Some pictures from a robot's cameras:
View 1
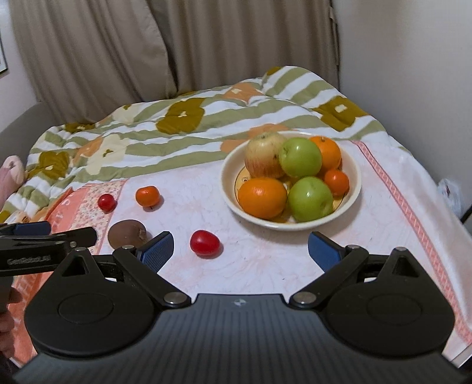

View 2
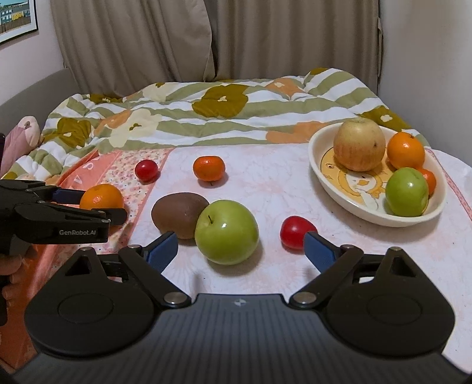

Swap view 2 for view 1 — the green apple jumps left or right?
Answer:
right
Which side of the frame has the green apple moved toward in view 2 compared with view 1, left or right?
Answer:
left
